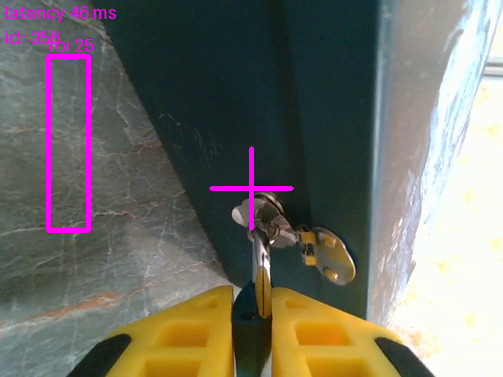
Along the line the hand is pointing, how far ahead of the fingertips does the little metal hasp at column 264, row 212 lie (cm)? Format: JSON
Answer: {"value_cm": 0.7}
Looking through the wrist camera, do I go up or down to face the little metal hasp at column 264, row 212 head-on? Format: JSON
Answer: {"value": "up"}
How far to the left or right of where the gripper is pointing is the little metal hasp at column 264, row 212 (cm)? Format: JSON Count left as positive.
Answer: {"left_cm": -0.3}
